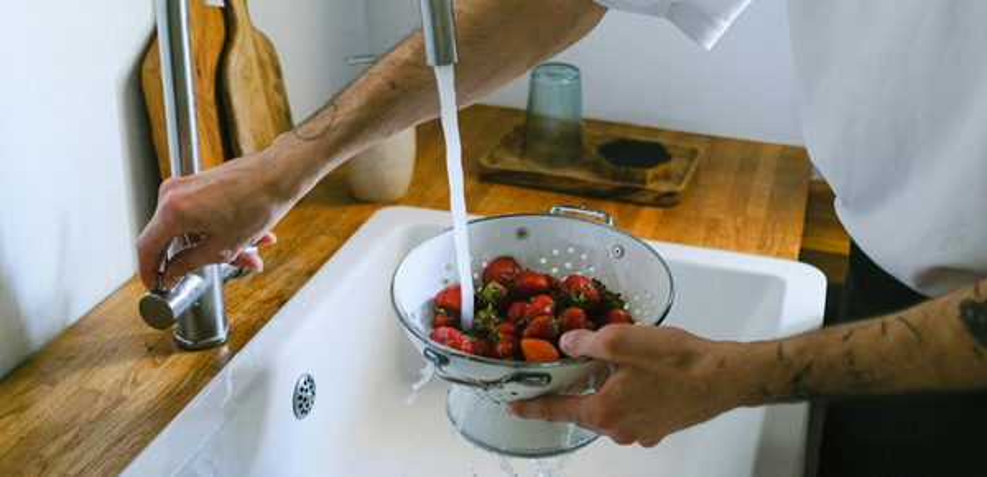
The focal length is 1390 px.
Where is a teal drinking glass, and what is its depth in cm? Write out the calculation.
Pixel: (553, 117)
Opposite edges: (550, 168), (558, 63)
Size in the image = sqrt((558 - 550)^2 + (168 - 63)^2) = 105 px
True size ≈ 12.3 cm
Distance from the camera = focal length * true size / size in the image = 1390 * 12.3 / 105 = 162.8 cm
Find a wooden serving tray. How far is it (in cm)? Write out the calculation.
Pixel: (596, 171)
Opposite edges: (481, 162), (693, 180)
Size in the image = sqrt((693 - 481)^2 + (180 - 162)^2) = 213 px
True size ≈ 24.1 cm
Distance from the camera = focal length * true size / size in the image = 1390 * 24.1 / 213 = 157.3 cm
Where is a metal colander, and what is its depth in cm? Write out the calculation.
Pixel: (540, 255)
Opposite edges: (402, 321), (665, 265)
Size in the image = sqrt((665 - 402)^2 + (321 - 265)^2) = 269 px
True size ≈ 22.4 cm
Distance from the camera = focal length * true size / size in the image = 1390 * 22.4 / 269 = 115.7 cm
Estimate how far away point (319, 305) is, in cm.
127.7
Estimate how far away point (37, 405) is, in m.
1.126
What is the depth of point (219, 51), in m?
1.345
